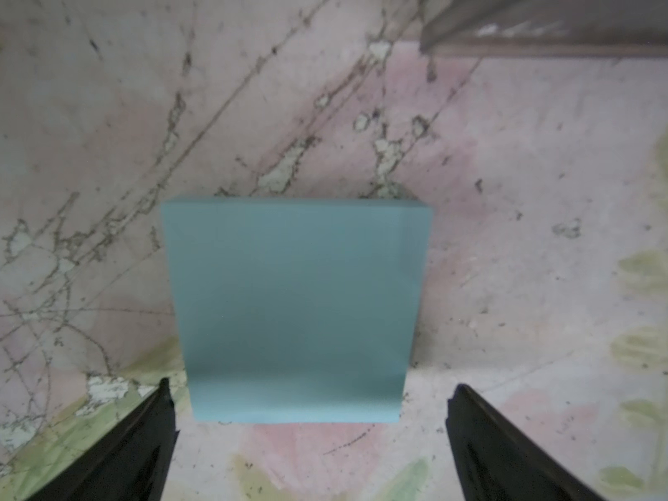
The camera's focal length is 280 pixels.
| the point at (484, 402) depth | 87mm. |
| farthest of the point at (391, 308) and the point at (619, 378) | The point at (619, 378). |
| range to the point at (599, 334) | 112mm. |
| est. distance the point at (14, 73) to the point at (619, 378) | 224mm. |
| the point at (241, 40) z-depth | 71mm. |
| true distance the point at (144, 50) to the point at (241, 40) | 26mm. |
